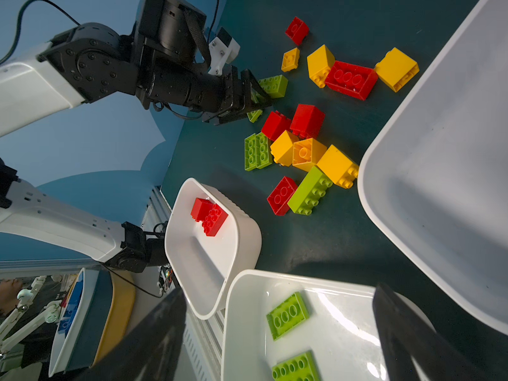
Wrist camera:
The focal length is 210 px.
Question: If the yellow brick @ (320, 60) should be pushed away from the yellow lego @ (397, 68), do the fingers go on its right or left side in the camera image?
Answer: right

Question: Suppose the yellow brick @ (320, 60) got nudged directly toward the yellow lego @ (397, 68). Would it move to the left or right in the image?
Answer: right

